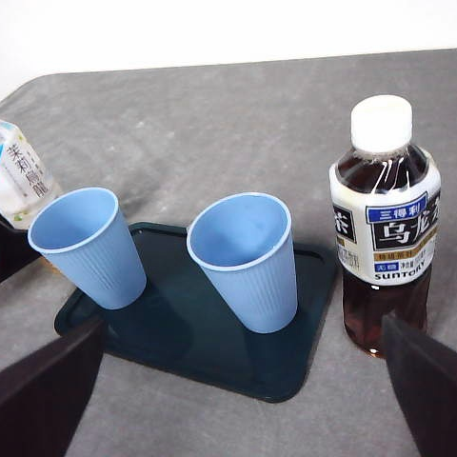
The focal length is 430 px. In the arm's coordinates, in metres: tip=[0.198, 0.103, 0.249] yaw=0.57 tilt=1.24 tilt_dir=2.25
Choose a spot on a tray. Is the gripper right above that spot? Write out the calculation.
Tray: pixel (181, 330)
Where the gripper would land: below the picture
Gap right in the picture ~ -0.125 m
Gap up in the picture ~ 0.170 m
Picture right, in the arm's axes = (cos(yaw), sin(yaw)) = (cos(0.57), sin(0.57)) = (0.842, 0.540)
Picture up, in the arm's axes = (-sin(yaw), cos(yaw)) = (-0.540, 0.842)
Move = gap right * picture right + gap up * picture up = -0.125 * (0.842, 0.540) + 0.170 * (-0.540, 0.842) = (-0.197, 0.076) m
New position = tip + move = (0.198, 0.103) + (-0.197, 0.076) = (0.001, 0.179) m
Length of the move = sqrt((-0.197)**2 + 0.076**2) = 0.211 m
Lined up (within 0.02 m)? 0.211 >= 0.02, so no
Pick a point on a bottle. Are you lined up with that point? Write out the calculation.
Bottle: pixel (386, 180)
Where the gripper would land: below the picture
Gap right in the picture ~ 0.064 m
Gap up in the picture ~ 0.119 m
Picture right, in the arm's axes = (cos(yaw), sin(yaw)) = (cos(0.57), sin(0.57)) = (0.842, 0.540)
Picture up, in the arm's axes = (-sin(yaw), cos(yaw)) = (-0.540, 0.842)
Move = gap right * picture right + gap up * picture up = 0.064 * (0.842, 0.540) + 0.119 * (-0.540, 0.842) = (-0.010, 0.135) m
New position = tip + move = (0.198, 0.103) + (-0.010, 0.135) = (0.188, 0.238) m
Length of the move = sqrt((-0.010)**2 + 0.135**2) = 0.135 m
Lined up (within 0.02 m)? 0.135 >= 0.02, so no
